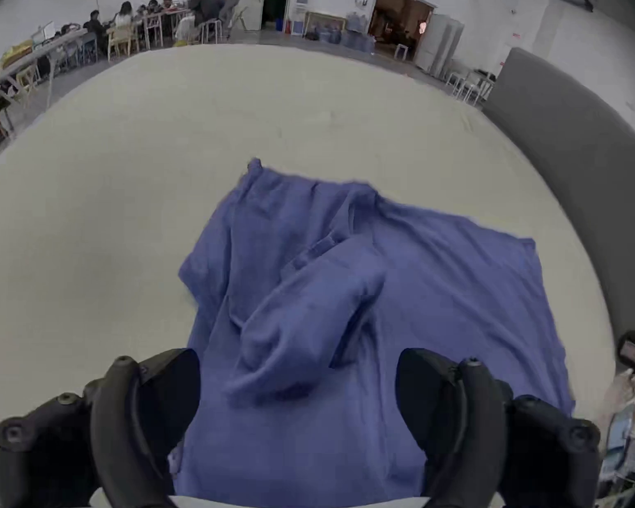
- From the camera's point of view, which is nearer: pixel (366,57) or pixel (238,105)?
- pixel (238,105)
- For this photo, is pixel (152,208) or pixel (198,94) closer to the camera?
- pixel (152,208)
- So how far away from us is pixel (249,123) in this picture in inches?
- 13.4 inches
- which one is more distant pixel (135,194) or pixel (238,160)
- pixel (238,160)
- Could you tell me how far apart pixel (135,194) and pixel (366,57) really are in inches?
- 224.1 inches
